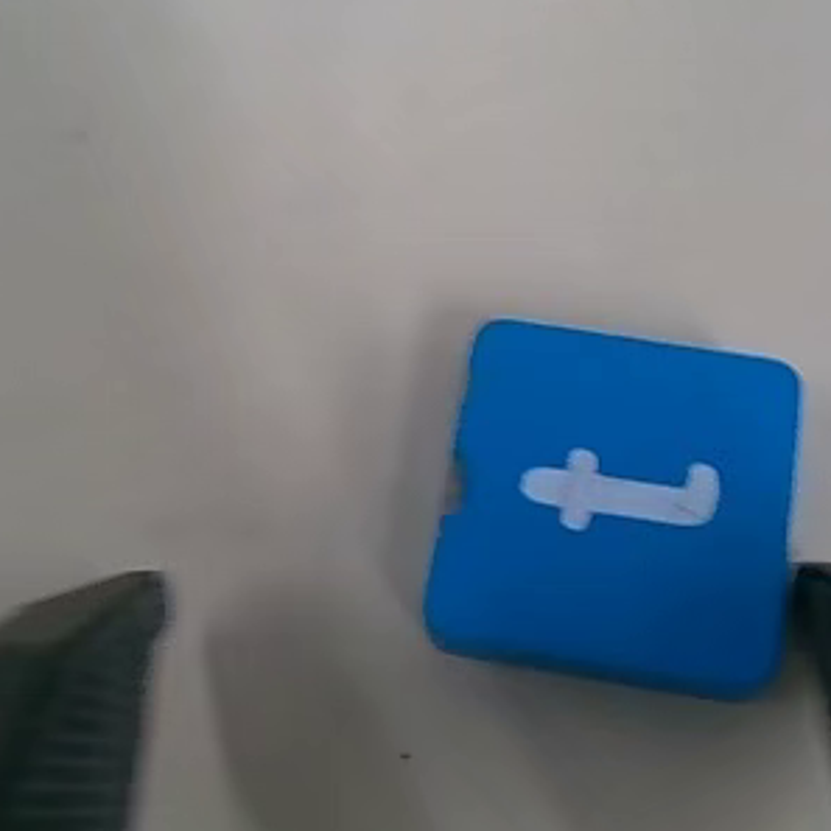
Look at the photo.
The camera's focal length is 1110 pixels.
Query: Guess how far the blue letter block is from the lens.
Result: That's 101 mm.
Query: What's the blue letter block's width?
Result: Roughly 30 mm.
